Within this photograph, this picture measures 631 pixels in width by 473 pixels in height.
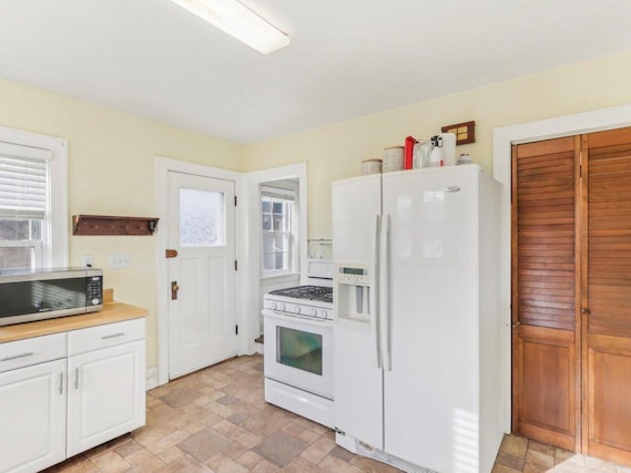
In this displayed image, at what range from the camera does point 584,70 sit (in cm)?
201

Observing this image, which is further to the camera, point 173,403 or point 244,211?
point 244,211

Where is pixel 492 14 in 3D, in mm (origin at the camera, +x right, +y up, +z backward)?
(875, 1092, -1609)

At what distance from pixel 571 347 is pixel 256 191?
321 centimetres

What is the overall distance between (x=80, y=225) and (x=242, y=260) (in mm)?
1616

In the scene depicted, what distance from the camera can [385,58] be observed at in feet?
6.63

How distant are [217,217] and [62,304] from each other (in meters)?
1.71

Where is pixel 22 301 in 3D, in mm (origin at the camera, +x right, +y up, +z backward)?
(-1786, -399, -2104)

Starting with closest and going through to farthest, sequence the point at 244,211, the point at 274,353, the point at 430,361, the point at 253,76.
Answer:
1. the point at 430,361
2. the point at 253,76
3. the point at 274,353
4. the point at 244,211

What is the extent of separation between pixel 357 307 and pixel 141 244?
208cm

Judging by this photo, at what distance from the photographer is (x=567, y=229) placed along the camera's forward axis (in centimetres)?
211

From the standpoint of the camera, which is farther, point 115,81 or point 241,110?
point 241,110

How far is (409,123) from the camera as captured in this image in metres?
2.73

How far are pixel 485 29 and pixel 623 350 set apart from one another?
6.70ft

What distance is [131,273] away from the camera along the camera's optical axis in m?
3.00

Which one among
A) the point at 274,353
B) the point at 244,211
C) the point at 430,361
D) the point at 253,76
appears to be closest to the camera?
the point at 430,361

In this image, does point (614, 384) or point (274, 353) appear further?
point (274, 353)

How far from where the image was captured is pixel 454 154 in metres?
2.05

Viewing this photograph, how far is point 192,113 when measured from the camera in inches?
117

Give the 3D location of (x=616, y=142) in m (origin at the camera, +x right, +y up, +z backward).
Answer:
(1.83, 0.57, -1.96)

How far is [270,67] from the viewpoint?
2.13 m

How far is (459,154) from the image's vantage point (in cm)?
247

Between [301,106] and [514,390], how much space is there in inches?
106
